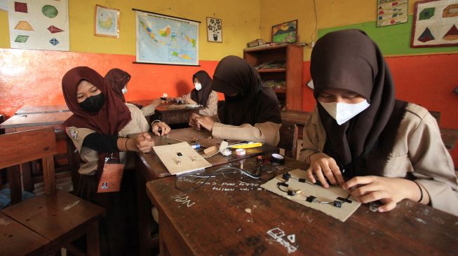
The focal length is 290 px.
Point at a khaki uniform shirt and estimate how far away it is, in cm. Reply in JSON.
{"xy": [406, 156], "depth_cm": 76.2}
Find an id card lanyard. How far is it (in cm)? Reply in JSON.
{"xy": [111, 174], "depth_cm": 119.1}
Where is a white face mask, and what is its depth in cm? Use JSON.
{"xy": [344, 110], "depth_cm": 79.1}
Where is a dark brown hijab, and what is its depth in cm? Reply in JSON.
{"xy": [365, 81], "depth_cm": 74.5}
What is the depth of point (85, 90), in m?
1.303
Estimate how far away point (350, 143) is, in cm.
82.6
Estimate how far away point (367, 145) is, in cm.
79.9
